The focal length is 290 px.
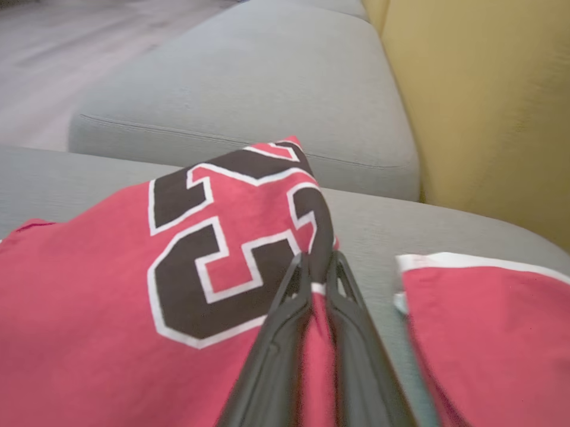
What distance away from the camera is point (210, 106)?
44.2 centimetres

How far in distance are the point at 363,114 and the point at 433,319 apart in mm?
396

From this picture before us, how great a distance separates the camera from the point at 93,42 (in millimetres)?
1660

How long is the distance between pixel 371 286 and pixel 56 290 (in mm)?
172

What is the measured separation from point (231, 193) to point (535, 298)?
0.605 ft

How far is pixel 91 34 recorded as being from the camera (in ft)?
5.794

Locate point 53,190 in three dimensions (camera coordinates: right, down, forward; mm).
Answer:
(-184, -18, 249)

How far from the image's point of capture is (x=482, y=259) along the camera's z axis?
0.591 feet

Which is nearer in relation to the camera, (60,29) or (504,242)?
(504,242)

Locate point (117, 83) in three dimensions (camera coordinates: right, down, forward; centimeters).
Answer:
(-25.2, -19.6, 47.9)

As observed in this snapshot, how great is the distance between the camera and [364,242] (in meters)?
0.232

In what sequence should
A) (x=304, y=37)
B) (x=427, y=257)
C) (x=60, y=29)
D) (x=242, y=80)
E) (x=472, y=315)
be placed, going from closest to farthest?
(x=472, y=315) < (x=427, y=257) < (x=242, y=80) < (x=304, y=37) < (x=60, y=29)

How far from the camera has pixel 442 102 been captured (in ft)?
1.616

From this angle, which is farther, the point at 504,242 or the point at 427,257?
the point at 504,242

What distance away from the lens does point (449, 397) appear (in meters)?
0.122

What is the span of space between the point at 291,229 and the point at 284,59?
1.886ft

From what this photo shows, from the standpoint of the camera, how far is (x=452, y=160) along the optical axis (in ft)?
1.414

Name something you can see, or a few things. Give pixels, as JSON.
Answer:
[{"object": "garment", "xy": [113, 284]}]
